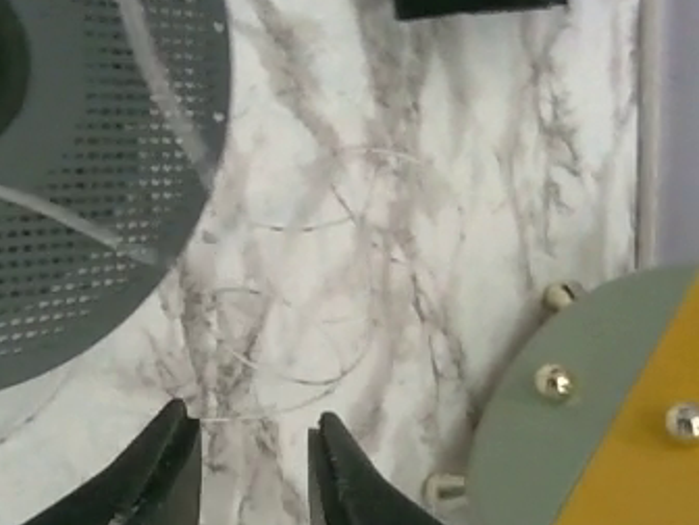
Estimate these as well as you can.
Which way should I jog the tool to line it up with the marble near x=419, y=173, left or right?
Right
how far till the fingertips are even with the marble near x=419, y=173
About 10.7 inches
